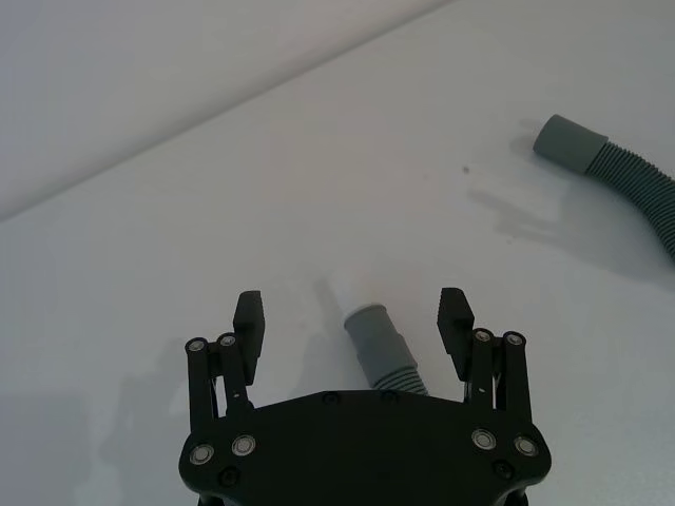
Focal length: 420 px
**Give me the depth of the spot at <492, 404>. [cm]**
It's 12.5 cm away.

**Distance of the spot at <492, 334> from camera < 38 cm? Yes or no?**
yes

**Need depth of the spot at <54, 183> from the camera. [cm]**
It's about 37.9 cm away.

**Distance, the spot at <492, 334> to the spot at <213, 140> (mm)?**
330 mm

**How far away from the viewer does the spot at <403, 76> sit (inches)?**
That's 16.7 in.

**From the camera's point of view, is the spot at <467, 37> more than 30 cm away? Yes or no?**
yes

